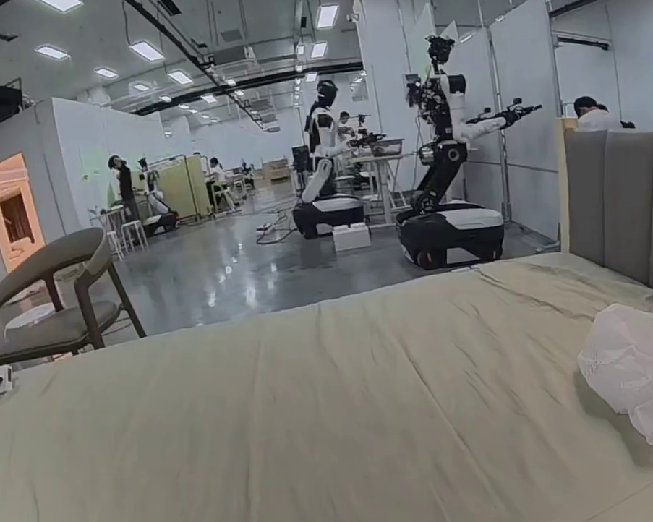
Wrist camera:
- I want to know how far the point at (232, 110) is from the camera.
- Somewhere near 753.9 centimetres.
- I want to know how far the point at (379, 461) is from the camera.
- Somewhere near 44.3 centimetres.
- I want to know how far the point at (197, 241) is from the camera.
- Somewhere near 559.6 centimetres.
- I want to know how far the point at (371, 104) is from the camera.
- Somewhere near 581.0 centimetres.
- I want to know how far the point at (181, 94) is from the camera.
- Somewhere near 751.8 centimetres.
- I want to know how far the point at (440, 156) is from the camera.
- Somewhere near 261.1 centimetres.
